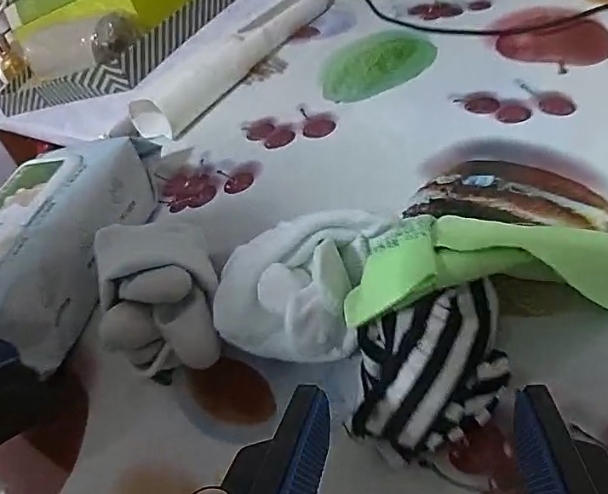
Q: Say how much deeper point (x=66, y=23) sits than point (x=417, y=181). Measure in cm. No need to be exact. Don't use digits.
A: Twenty-five centimetres.
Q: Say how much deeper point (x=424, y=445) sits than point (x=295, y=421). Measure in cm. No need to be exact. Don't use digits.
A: Four centimetres.
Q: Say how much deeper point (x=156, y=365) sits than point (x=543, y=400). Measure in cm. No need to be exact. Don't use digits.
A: Eleven centimetres.
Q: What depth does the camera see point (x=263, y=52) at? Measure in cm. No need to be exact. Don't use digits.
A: Forty-one centimetres.
